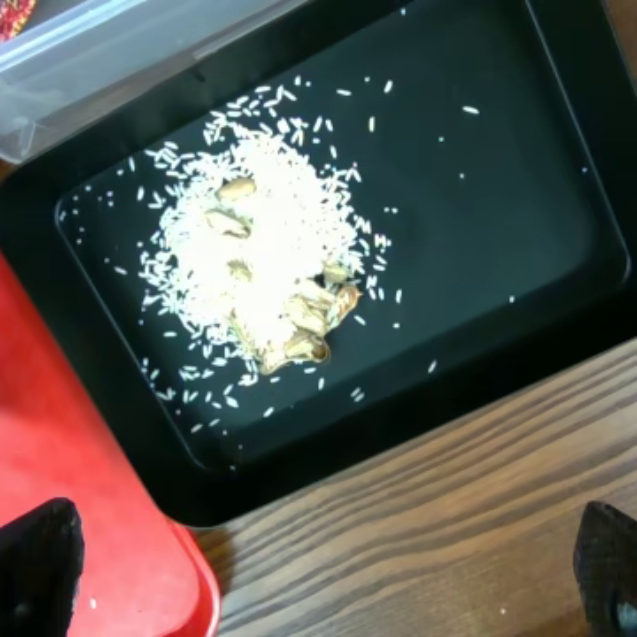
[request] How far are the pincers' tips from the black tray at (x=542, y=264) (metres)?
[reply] 0.223 metres
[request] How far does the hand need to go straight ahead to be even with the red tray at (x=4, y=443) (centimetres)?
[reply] 17.9 centimetres
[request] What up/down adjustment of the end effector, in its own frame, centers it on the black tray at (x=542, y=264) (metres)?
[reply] down by 0.022 metres
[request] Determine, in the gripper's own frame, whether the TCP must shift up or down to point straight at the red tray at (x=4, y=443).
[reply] down
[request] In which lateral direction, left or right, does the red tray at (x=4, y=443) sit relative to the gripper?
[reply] left
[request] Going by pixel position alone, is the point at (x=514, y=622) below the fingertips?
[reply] yes
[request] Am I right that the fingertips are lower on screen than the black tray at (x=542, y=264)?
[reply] yes
